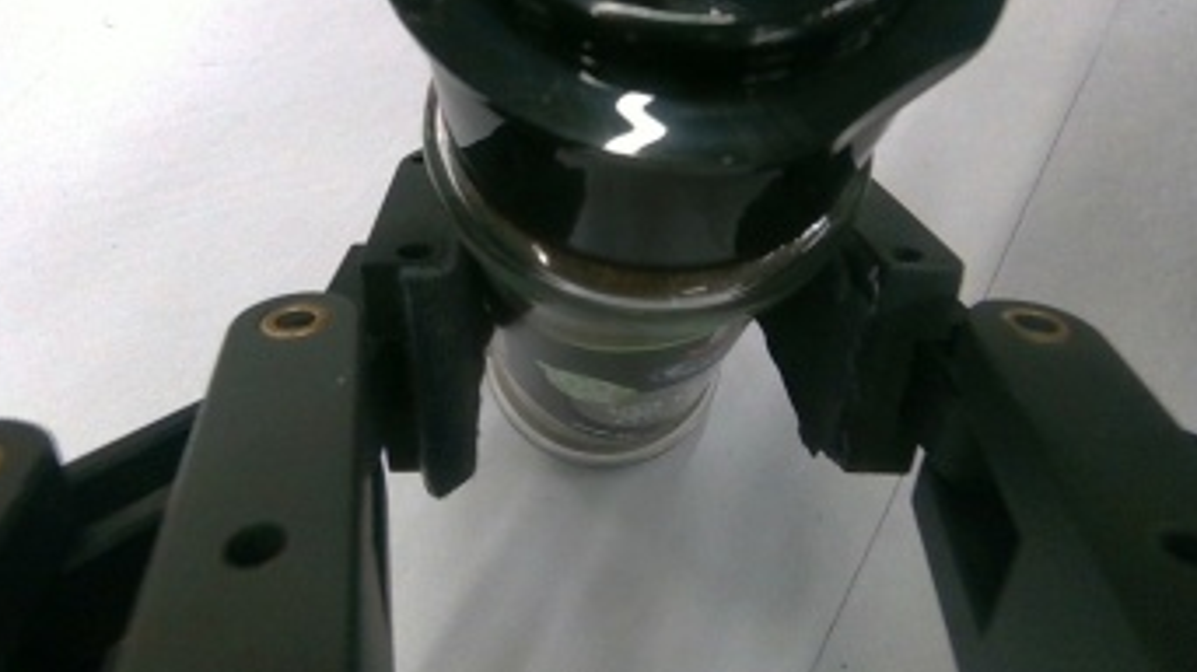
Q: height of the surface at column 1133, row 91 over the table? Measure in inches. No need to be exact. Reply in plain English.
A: It's 0 inches up.
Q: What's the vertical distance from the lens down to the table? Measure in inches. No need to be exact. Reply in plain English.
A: It's 5 inches up.
